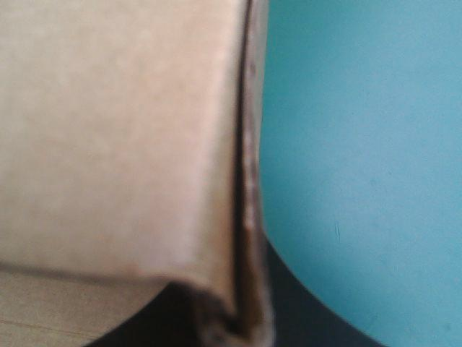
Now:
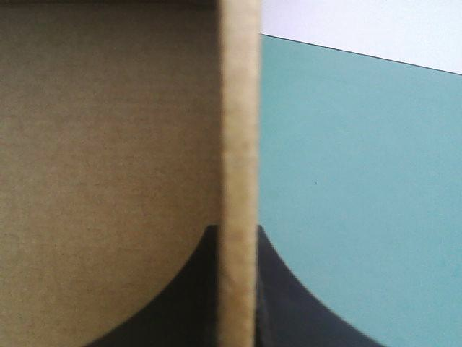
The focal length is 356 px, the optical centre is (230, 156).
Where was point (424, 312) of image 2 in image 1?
out of view
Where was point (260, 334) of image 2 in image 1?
on the gripper
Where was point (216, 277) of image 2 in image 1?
on the gripper
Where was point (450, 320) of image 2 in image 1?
out of view
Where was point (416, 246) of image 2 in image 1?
out of view
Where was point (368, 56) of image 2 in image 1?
out of view
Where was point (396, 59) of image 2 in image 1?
out of view
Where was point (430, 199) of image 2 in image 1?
out of view
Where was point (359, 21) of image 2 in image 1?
out of view
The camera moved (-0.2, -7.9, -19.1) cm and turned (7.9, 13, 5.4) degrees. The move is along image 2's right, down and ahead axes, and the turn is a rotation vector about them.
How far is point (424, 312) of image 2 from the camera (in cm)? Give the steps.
Match in image 1: out of view, so can't triangulate
Depth ≈ 38.7 cm
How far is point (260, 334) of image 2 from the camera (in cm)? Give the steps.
Match in image 1: it moves with the camera, so can't triangulate
Depth ≈ 6.8 cm
